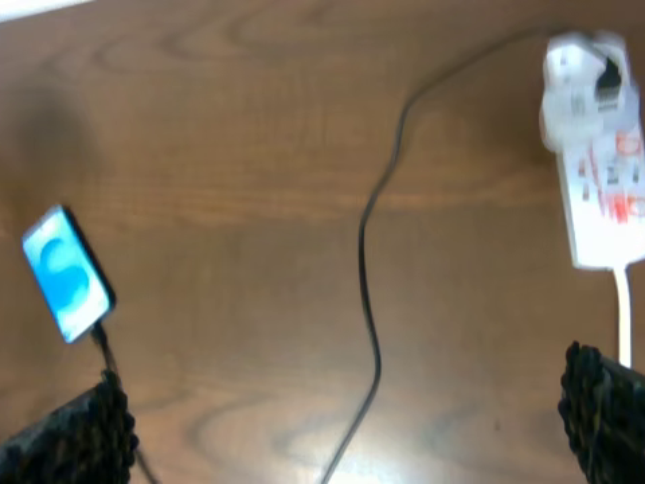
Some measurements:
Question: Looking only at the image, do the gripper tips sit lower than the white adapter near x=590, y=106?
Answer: yes

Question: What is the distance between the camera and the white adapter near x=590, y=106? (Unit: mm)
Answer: 349mm

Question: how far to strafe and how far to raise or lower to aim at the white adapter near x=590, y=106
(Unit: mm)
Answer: 208mm to the right / 24mm up

